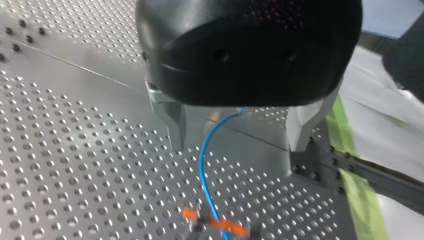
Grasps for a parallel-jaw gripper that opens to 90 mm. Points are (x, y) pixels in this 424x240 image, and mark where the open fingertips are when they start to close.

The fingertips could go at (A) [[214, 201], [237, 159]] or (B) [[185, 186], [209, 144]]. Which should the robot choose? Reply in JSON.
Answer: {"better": "B", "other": "misses"}

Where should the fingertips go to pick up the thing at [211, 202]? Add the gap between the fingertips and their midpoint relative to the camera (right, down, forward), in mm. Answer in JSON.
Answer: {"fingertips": [[191, 177], [211, 178]], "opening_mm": 26, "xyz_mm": [-17, 59, 370]}

